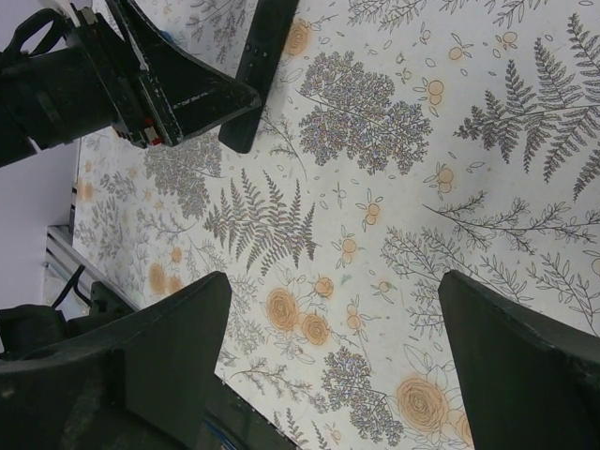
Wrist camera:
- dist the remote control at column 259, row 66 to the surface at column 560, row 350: 0.35 metres
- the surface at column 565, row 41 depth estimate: 0.21 metres
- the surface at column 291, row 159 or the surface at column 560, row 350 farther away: the surface at column 291, row 159
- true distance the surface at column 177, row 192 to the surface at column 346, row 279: 0.25 metres
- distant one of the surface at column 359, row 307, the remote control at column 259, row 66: the remote control at column 259, row 66
